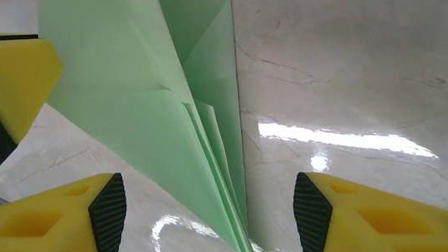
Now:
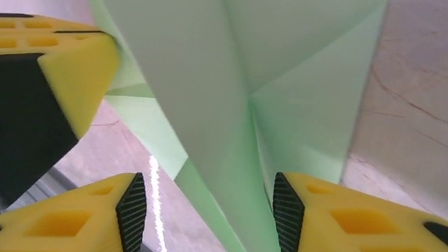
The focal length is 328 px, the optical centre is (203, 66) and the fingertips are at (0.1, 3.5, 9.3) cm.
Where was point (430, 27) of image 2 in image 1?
[255, 8]
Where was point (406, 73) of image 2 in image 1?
[254, 41]
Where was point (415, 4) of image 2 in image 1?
out of view
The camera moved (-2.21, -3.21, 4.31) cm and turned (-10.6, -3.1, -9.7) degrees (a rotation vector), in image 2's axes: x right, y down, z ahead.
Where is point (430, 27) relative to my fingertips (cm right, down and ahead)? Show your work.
Match in image 1: (255, 8)
Lens distortion: small
Corrected for the turn = (255, 8) rotated by (10.6, 3.1, 9.7) degrees = (291, -46)
Shift in x = 291 − 430 = -139 px
Pixels from centre = 291 − 203 = 88 px
Depth = (focal length × move right − pixels from centre × move ahead) / shift = (328 × (-2.21) − 88 × 4.31) / (-139) = (-724.88 − 379.28) / (-139) = -1104.16 / (-139) = 7.9 cm
Right of the camera = (x − centre x) × depth / focal length = (430 − 203) × 7.9 / 328 = 5.5 cm
Down from the camera = (y − centre y) × depth / focal length = (27 − 66) × 7.9 / 328 = -0.9 cm
From the fingertips = (right, down, depth) − fingertips = (5.5, -0.9, 7.9) − (0.1, 3.5, 9.3) = (5.4, -4.4, -1.4) cm
Between the fingers? no
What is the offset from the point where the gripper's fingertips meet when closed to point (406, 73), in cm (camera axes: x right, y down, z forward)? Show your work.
Match in image 1: (254, 41)
Lens distortion: small
Corrected for the turn = (254, 41) rotated by (10.6, 3.1, 9.7) degrees = (283, -11)
Shift in x = 283 − 406 = -123 px
Pixels from centre = 283 − 203 = 80 px
Depth = (focal length × move right − pixels from centre × move ahead) / shift = (328 × (-2.21) − 80 × 4.31) / (-123) = (-724.88 − 344.8) / (-123) = -1069.68 / (-123) = 8.7 cm
Right of the camera = (x − centre x) × depth / focal length = (406 − 203) × 8.7 / 328 = 5.4 cm
Down from the camera = (y − centre y) × depth / focal length = (73 − 66) × 8.7 / 328 = 0.2 cm
From the fingertips = (right, down, depth) − fingertips = (5.4, 0.2, 8.7) − (0.1, 3.5, 9.3) = (5.3, -3.3, -0.6) cm
Between the fingers? no
